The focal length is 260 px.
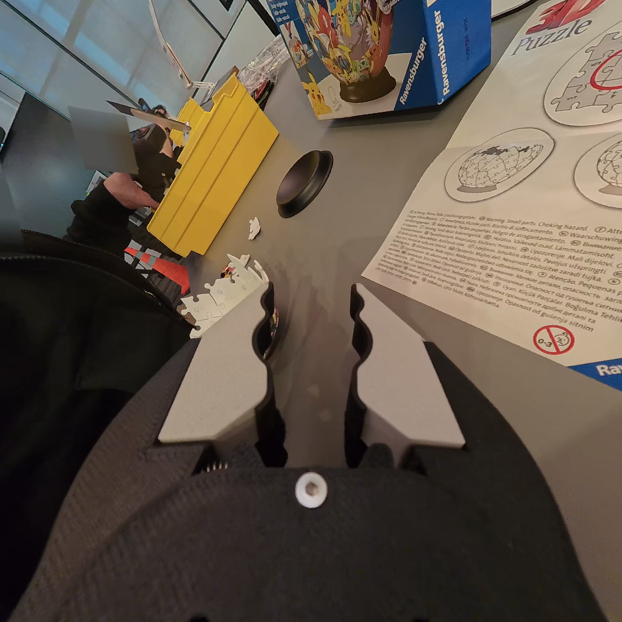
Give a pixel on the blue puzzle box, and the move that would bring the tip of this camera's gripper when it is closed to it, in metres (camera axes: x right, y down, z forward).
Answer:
(387,50), offset (0.054, -0.171, 0.034)

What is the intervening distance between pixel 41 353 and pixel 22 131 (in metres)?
3.644

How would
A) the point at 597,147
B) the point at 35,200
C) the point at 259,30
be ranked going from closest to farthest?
the point at 597,147 → the point at 35,200 → the point at 259,30

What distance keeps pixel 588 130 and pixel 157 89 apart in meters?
5.430

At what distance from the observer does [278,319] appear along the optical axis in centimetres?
24.3

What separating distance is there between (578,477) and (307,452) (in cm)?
12.4

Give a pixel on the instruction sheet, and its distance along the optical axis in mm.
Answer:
(504, 218), 133 mm

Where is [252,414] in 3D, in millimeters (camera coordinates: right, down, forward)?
(-15, 27, 68)

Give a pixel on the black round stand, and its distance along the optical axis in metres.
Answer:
(303, 183), 0.291 metres

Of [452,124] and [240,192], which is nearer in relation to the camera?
[452,124]

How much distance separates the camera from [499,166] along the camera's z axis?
147mm

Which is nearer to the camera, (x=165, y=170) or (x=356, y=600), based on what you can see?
(x=356, y=600)

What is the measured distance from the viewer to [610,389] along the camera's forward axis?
0.289ft

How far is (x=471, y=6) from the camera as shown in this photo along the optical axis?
158 millimetres

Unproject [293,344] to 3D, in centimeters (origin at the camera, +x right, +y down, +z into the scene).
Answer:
(-1.5, 2.7, 21.5)

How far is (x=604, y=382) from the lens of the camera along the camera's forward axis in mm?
89

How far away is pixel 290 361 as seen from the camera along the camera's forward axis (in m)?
0.209

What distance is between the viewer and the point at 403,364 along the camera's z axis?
0.273 ft

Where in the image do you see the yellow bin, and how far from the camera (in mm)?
[215, 175], 449 mm

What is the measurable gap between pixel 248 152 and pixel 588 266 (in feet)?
1.607

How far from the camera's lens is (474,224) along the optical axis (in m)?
0.144
